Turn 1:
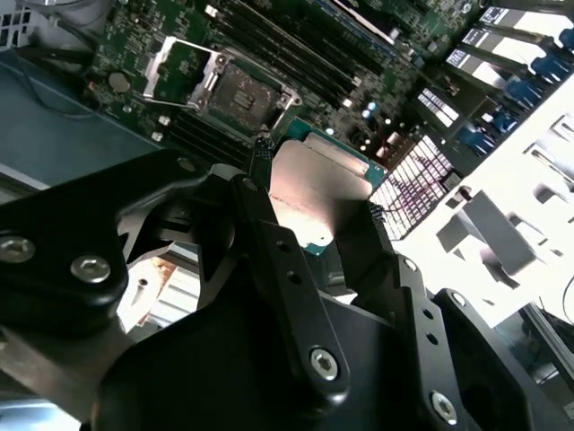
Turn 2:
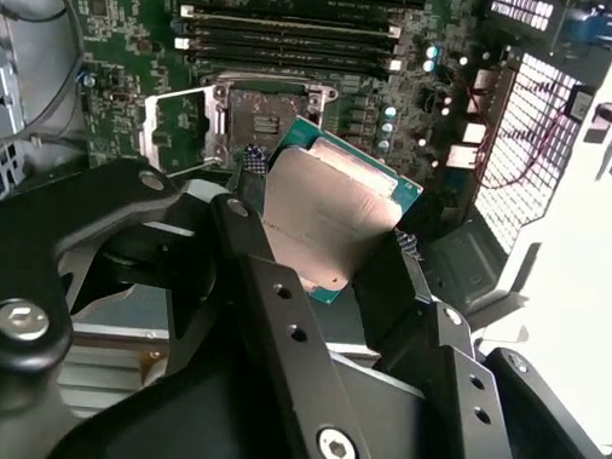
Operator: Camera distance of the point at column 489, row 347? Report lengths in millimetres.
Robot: Looks like 299 mm.
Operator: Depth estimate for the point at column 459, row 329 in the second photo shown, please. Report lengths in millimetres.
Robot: It's 116 mm away.
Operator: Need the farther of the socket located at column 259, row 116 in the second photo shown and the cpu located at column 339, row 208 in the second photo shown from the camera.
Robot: The farther one is the socket.
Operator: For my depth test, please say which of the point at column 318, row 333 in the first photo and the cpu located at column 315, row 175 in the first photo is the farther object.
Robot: The cpu located at column 315, row 175 in the first photo, by depth.
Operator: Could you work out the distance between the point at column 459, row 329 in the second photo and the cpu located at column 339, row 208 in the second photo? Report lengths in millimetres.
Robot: Approximately 49 mm.
